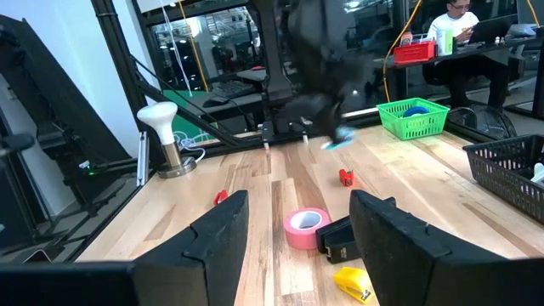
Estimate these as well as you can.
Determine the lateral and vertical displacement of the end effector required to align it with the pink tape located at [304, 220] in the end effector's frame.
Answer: Right: 2.5 cm, down: 15.8 cm.
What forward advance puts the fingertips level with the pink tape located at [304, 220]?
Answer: ~22.3 cm.
